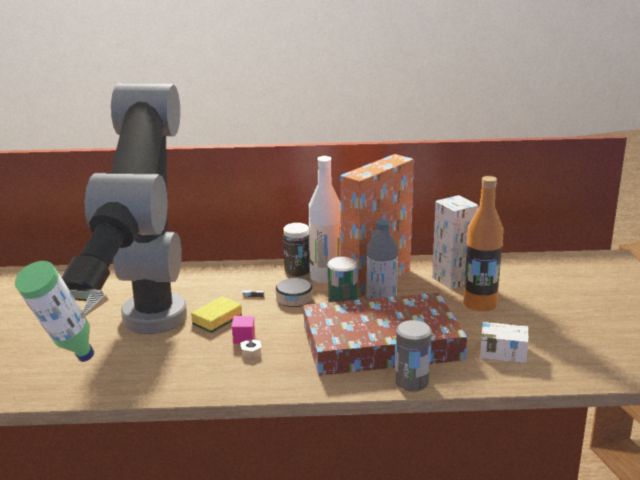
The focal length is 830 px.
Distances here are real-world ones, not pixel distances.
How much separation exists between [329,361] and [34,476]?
4.519 ft

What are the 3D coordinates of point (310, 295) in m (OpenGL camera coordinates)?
(-0.022, -0.127, -1.893)

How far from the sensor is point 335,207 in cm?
192.1

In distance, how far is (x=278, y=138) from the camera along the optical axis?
539.1cm

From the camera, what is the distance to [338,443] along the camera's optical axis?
2.535 meters

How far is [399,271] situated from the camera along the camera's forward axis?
6.605ft

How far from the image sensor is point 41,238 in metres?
2.222

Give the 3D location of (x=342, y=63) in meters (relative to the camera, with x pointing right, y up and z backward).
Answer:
(0.144, 1.131, -5.322)

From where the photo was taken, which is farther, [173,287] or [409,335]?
[173,287]

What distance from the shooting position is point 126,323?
5.890ft

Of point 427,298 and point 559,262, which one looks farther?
point 559,262

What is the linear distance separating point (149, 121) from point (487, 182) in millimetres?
709

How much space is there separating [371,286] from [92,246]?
690 millimetres

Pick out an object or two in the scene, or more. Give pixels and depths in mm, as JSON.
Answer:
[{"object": "sponge", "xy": [216, 314], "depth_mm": 1798}]

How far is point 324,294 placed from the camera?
1.938 meters

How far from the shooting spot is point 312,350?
1686 mm

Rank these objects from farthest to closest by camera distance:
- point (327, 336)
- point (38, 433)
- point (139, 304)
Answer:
point (38, 433) → point (139, 304) → point (327, 336)

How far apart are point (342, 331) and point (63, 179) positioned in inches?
36.37
